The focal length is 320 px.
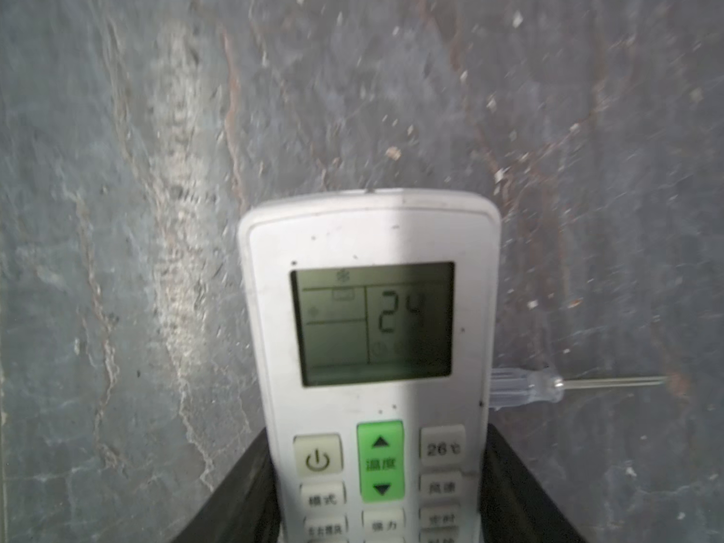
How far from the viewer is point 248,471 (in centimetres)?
7.1

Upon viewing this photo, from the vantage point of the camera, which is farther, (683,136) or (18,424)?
(683,136)

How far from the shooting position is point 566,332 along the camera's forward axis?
168mm

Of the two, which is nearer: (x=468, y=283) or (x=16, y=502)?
(x=468, y=283)

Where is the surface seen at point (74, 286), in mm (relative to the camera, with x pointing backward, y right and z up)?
(-140, -117, -6)

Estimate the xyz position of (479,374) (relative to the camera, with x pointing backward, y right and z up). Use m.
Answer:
(-0.073, 0.027, -0.022)

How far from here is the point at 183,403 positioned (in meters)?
0.149

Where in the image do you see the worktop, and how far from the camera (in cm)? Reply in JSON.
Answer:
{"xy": [100, 238], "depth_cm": 14.0}

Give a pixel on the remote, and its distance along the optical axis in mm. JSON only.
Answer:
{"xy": [372, 327], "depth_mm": 70}

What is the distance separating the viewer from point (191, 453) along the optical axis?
151 mm

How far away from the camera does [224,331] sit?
0.148 m

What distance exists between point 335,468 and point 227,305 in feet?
0.302

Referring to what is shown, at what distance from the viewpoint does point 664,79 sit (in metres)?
0.164

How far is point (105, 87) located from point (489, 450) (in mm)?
183

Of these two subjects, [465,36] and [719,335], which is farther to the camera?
[719,335]

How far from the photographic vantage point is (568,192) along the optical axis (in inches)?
6.39

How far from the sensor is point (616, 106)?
0.162 meters

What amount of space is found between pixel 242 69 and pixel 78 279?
10.6 cm

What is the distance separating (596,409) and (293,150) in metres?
0.203

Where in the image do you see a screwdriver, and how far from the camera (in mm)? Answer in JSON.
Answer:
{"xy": [526, 385], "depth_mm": 167}
